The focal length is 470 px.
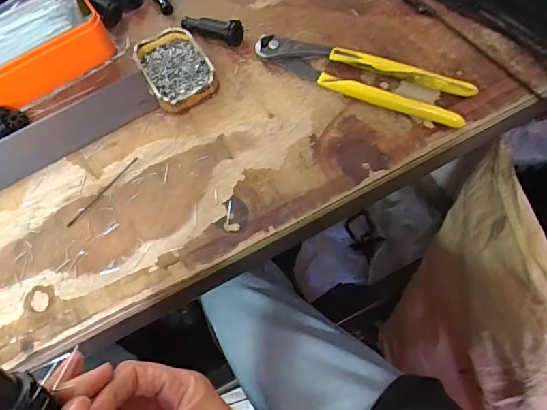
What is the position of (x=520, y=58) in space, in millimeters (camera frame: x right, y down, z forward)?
(226, -134, 429)

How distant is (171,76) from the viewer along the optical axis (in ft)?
1.498

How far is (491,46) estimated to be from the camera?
43.8cm

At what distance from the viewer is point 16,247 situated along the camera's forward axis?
1.324 feet

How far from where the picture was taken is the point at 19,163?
432mm

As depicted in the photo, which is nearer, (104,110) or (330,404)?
(104,110)

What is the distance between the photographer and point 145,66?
464mm

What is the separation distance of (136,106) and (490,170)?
1.386 ft

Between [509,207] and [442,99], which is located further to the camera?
[509,207]

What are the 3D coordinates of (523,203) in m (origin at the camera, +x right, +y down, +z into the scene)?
(0.258, -0.002, 0.484)

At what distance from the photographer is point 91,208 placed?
41.4cm

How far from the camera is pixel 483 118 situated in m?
0.408

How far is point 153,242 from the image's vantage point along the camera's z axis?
39.3cm

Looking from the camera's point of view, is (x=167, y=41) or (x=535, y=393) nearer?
(x=167, y=41)

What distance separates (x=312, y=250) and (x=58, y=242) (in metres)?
0.865

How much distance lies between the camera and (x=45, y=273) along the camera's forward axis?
15.39 inches

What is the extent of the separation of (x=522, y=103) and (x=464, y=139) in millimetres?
60

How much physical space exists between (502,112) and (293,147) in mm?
184

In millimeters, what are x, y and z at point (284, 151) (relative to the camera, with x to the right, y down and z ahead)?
(10, -48, 417)

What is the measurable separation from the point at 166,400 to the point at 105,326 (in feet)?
0.361

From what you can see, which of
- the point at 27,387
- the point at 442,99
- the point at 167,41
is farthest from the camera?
the point at 167,41

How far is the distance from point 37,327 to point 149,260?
10.0 cm

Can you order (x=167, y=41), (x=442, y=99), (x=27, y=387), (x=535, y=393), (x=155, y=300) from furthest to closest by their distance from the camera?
(x=535, y=393)
(x=167, y=41)
(x=442, y=99)
(x=155, y=300)
(x=27, y=387)
